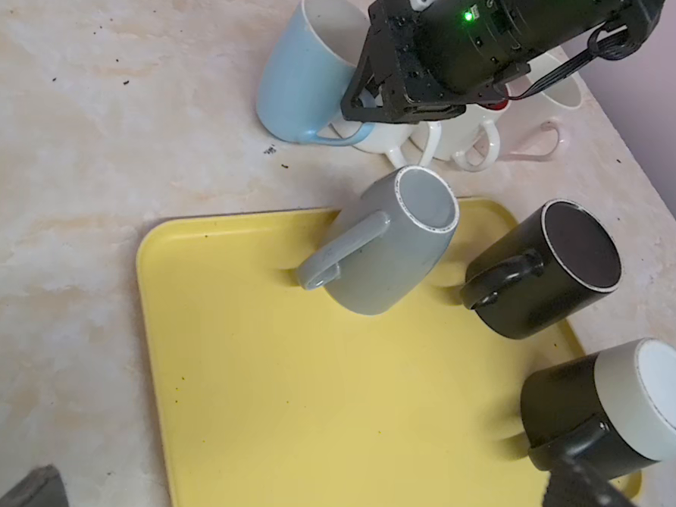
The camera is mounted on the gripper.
Along its longest axis, the grey mug seen at (x=386, y=241) measures 11.7 centimeters.
In reality, the grey mug seen at (x=386, y=241) is 7.3 centimeters wide.
Measured in 3D, the distance from the yellow tray seen at (x=355, y=481) to the grey mug seen at (x=386, y=241) is 15.0 centimeters.
